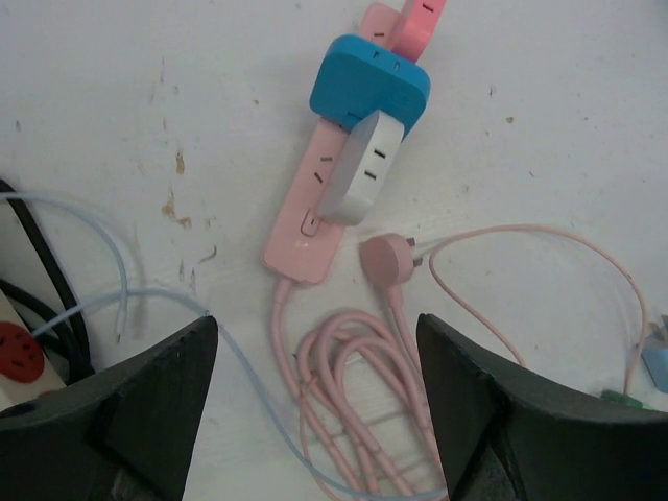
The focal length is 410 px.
Input: If a horizontal line swept down the image from its top edge, which would it touch first, the cream power strip or the white plug at pixel (x=372, y=145)?
Output: the white plug
Input: In pixel coordinates where y counts downward from the top row, which of the white plug at pixel (x=372, y=145) or the cream power strip has the smaller y value?
Output: the white plug
Input: Placing cropped thumbnails of the cream power strip and the blue plug at pixel (x=365, y=78) side by side in their original left-to-right order, which would be at the right end, the blue plug at pixel (x=365, y=78) or the cream power strip?
Output: the blue plug
Input: Rotate the picture 270 degrees clockwise. Does the cream power strip end up above or below the blue plug at pixel (x=365, y=78)?
Output: below
